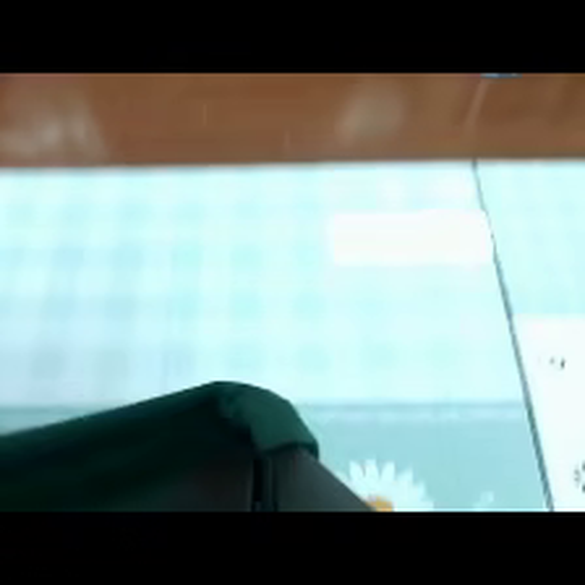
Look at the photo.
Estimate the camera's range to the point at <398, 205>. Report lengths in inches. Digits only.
32.7
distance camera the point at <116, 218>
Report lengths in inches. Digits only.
32.4
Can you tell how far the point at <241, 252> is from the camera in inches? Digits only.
31.3
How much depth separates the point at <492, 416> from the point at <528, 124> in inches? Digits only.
8.4
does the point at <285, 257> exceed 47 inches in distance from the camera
no
